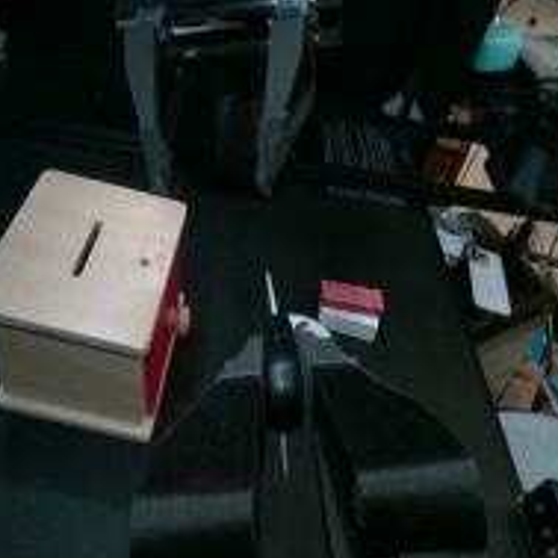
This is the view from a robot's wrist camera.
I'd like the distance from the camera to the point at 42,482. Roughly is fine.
40 centimeters

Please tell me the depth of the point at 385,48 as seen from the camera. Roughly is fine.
82 centimeters

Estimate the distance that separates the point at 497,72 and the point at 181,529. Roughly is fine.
106 centimeters

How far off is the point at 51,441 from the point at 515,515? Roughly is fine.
45 centimeters

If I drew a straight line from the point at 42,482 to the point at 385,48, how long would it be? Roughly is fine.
72 centimeters

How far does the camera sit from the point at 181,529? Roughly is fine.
7 centimeters

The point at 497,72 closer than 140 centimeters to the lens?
yep

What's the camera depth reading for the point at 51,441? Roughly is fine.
42 centimeters

